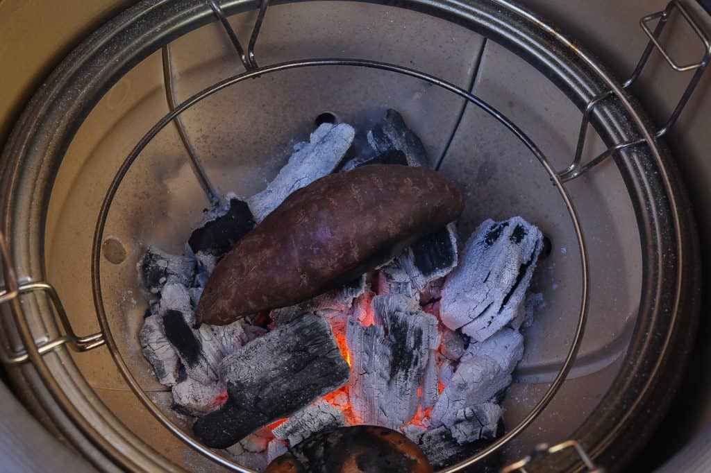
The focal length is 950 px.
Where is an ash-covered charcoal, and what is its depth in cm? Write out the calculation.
Position in the image: (273, 379)
Endpoints: (198, 437), (332, 335)
Apparent size = √((332 − 198)² + (437 − 335)²) = 168 px
Actual size ≈ 10.2 cm
Depth = focal length × actual size / apparent size = 950 × 10.2 / 168 = 57.7 cm
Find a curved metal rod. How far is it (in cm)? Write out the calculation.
Position in the image: (337, 62)
Endpoints: (98, 225), (586, 254)
Apparent size = √((586 − 98)² + (254 − 225)²) = 489 px
Actual size ≈ 27.8 cm
Depth = focal length × actual size / apparent size = 950 × 27.8 / 489 = 54.0 cm
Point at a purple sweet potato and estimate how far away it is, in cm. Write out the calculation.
Position in the image: (328, 237)
Endpoints: (198, 305), (447, 179)
Apparent size = √((447 − 198)² + (305 − 179)²) = 279 px
Actual size ≈ 16.7 cm
Depth = focal length × actual size / apparent size = 950 × 16.7 / 279 = 56.9 cm
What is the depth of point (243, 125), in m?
0.633
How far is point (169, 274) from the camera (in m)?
0.610
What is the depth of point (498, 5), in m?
0.568
